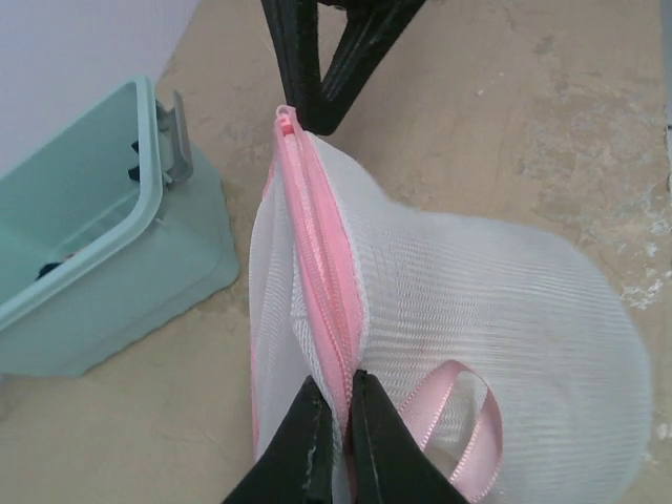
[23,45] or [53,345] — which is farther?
[23,45]

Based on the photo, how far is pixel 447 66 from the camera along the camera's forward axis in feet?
1.396

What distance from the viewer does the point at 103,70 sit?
0.633 meters

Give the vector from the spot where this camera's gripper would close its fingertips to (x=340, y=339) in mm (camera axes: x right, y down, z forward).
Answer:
(-1, -14, 0)

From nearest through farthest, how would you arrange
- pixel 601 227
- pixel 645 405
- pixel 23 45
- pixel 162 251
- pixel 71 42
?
pixel 645 405, pixel 601 227, pixel 162 251, pixel 23 45, pixel 71 42

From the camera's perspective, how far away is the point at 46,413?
46.4cm

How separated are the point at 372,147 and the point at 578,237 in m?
0.212

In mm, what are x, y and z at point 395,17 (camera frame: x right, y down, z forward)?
(24, -97, 168)

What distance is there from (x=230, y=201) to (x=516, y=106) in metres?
0.318

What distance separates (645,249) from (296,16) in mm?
267

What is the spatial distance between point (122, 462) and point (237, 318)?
174mm

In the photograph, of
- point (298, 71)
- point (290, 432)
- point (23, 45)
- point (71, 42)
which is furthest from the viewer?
point (71, 42)

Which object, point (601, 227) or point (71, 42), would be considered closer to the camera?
point (601, 227)

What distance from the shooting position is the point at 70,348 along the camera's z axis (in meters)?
0.401

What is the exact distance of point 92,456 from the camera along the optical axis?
0.407 m

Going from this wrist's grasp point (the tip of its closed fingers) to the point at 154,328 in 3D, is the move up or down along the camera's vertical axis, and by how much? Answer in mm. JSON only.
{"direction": "down", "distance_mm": 46}

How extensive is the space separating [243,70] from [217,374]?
17.42 inches

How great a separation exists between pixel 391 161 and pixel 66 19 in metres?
0.536

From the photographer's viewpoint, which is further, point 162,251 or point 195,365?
point 195,365

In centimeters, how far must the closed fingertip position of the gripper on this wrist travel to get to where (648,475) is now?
23.2

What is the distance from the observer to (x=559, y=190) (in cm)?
31.6

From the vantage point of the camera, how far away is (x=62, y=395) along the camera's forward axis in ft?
1.529

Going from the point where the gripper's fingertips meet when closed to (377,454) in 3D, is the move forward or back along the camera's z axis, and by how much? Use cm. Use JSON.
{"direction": "back", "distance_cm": 3.4}

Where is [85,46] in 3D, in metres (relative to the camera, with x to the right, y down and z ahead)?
(-0.377, -0.309, 0.607)

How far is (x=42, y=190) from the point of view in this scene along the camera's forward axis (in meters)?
0.467

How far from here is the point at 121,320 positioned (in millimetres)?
393

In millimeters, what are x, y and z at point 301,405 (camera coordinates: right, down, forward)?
(-7, 29, 78)
